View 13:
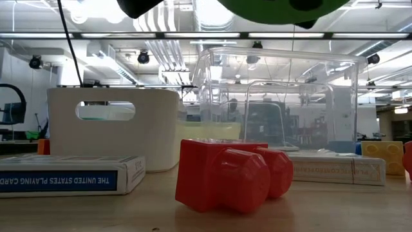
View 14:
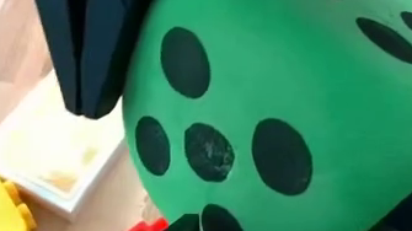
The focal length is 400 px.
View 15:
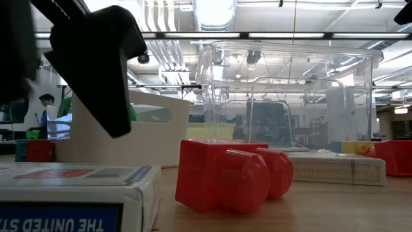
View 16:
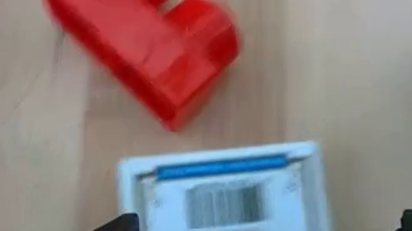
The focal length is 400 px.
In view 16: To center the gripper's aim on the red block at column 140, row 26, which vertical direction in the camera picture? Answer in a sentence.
I'd say up.
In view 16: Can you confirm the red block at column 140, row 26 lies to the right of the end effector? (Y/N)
N
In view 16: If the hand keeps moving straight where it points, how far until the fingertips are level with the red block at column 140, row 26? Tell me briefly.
About 2.8 centimetres.
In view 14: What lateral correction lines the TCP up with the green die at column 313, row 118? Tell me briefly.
Just about 0.5 centimetres right.
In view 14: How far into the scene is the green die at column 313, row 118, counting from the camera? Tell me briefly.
7.1 centimetres, roughly.
